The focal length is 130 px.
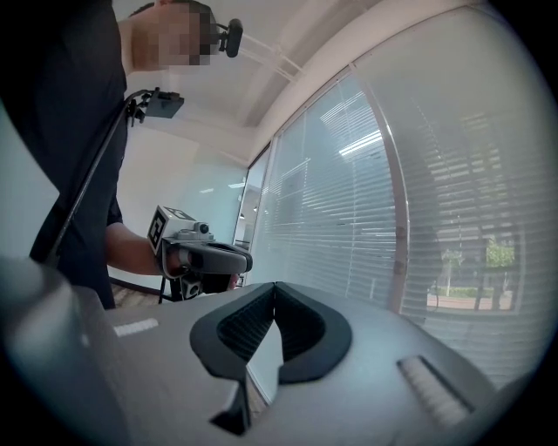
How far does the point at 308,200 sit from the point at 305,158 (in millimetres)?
302

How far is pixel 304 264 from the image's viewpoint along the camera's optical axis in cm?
59.1

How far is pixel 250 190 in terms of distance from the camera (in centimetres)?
195.8

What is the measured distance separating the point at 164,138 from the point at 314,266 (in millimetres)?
2333

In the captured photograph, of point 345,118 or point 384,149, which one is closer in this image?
point 384,149

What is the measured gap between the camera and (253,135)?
86.28 inches

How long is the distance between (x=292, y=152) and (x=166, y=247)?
992 mm

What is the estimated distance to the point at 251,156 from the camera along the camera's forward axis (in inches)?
75.21

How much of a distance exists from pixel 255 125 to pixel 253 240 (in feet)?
7.290

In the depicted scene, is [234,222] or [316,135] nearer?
[316,135]

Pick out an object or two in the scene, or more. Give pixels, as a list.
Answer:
- blinds (436, 200)

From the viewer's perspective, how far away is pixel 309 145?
776 mm

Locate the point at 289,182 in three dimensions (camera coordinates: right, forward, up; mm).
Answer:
(91, 874, 234)

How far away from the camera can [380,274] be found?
0.305 meters

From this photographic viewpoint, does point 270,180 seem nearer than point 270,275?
No

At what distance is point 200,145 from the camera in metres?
1.638

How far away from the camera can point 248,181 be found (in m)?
1.976

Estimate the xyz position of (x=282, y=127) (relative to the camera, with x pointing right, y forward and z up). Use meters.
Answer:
(0.058, 1.192, 0.906)
